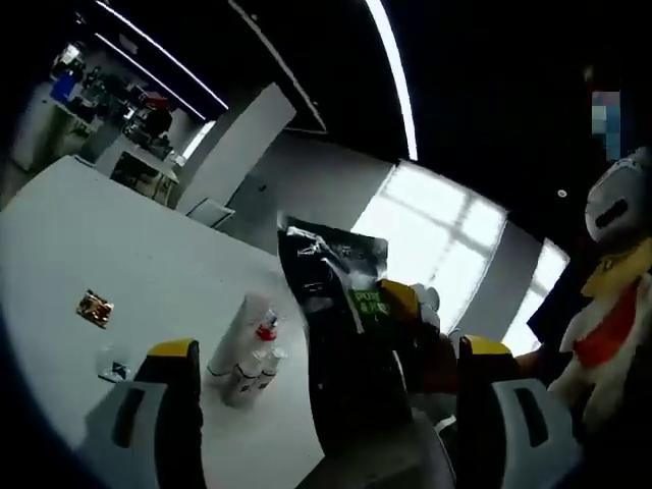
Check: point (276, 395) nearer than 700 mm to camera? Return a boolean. True
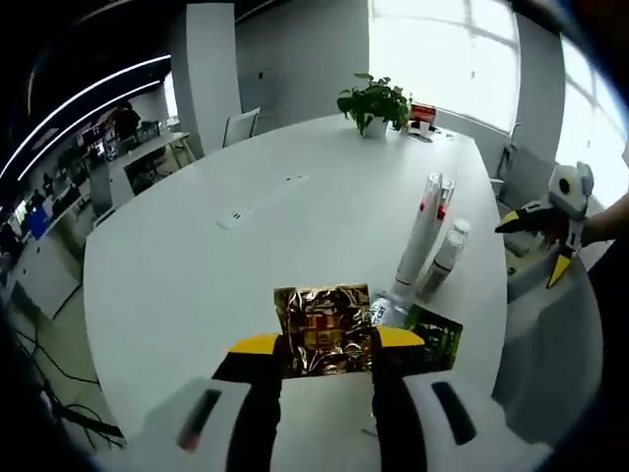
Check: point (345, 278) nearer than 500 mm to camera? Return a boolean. True
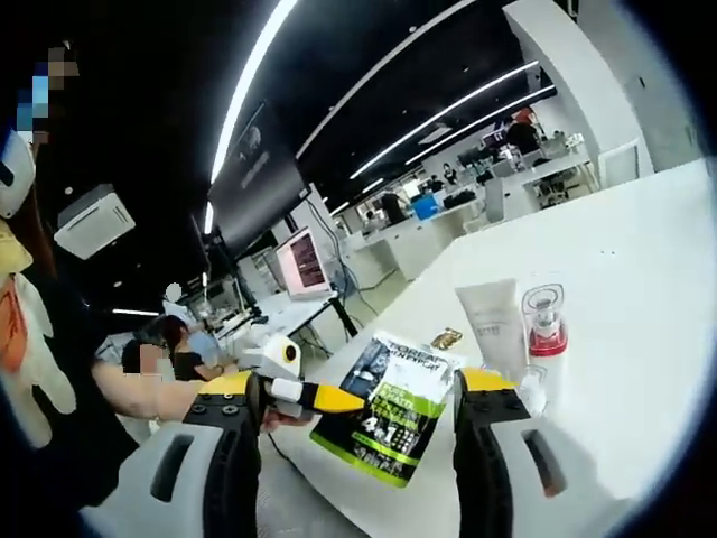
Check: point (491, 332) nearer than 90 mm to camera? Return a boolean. False
